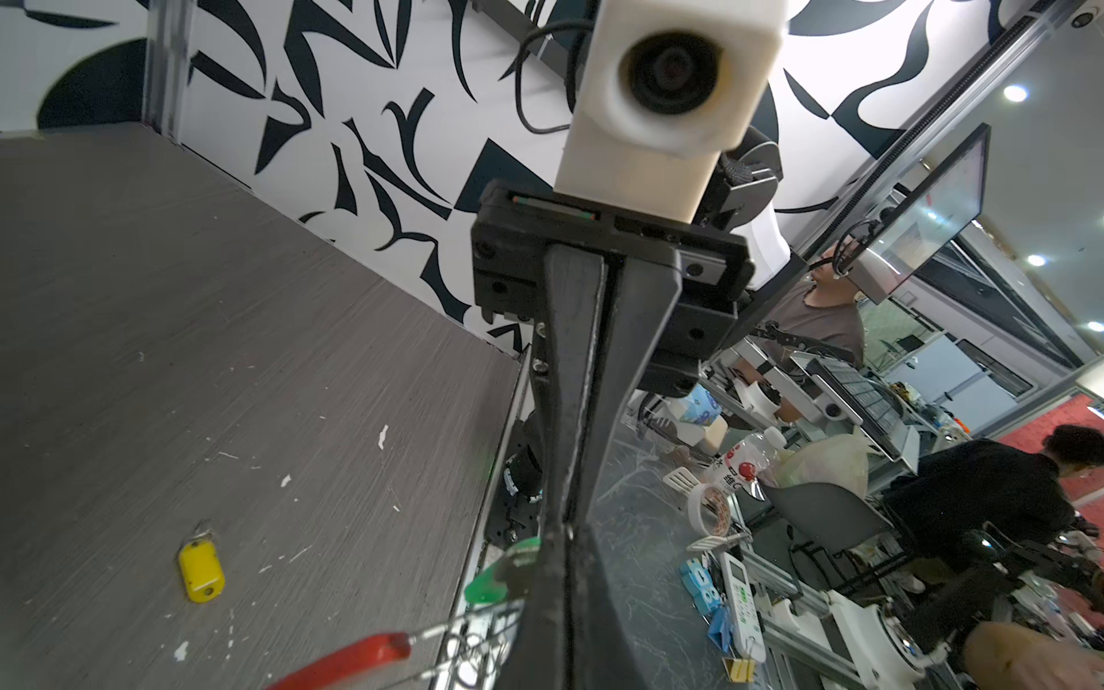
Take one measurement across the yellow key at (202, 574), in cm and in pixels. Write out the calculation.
Actual size ≈ 5.2 cm
Edge pixels: (191, 537), (210, 600)
Size in the image = √((210 - 191)² + (600 - 537)²) = 66 px
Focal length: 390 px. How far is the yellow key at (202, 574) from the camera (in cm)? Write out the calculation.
Distance from the camera = focal length × actual size / size in the image = 390 × 5.2 / 66 = 30.7 cm
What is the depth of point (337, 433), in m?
0.462
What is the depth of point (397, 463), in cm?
48.1
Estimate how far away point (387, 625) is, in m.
0.368
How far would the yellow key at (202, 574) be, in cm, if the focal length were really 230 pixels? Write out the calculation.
Distance from the camera = focal length × actual size / size in the image = 230 × 5.2 / 66 = 18.1 cm
